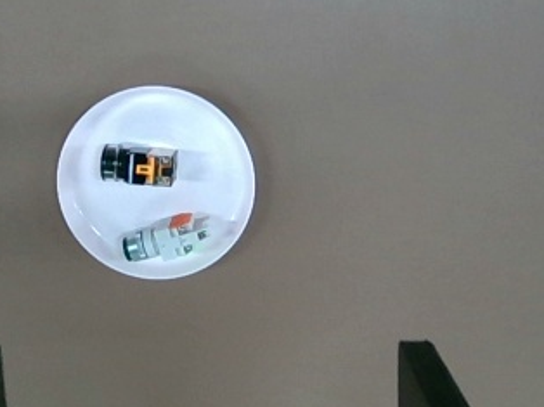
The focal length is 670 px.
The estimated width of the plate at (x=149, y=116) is 183 mm.
